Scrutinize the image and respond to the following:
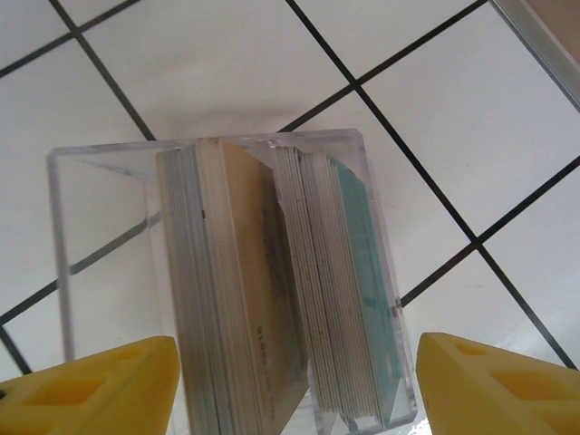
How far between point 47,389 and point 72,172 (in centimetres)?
12.6

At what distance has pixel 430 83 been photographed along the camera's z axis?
0.187 m

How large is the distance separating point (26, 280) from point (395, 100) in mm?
195

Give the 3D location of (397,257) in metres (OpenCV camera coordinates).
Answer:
(0.052, 0.018, 0.173)

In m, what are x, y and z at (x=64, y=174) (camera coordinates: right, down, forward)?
(-0.105, -0.022, 0.166)

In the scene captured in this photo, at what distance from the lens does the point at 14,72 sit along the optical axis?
17.0 cm

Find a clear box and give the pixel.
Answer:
(109, 150)

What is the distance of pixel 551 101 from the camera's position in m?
0.192

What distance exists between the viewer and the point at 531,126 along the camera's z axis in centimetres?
18.9

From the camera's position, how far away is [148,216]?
0.166m

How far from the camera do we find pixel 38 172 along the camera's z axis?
165 mm

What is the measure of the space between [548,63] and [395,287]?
0.497ft

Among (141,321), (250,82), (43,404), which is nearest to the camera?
(43,404)

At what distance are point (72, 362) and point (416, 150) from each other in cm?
16.7

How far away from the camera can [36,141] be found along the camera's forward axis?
0.167 meters

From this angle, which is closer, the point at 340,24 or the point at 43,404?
the point at 43,404

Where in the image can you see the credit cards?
(263, 299)

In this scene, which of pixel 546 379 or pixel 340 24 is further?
pixel 340 24

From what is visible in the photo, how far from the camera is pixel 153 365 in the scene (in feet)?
0.258
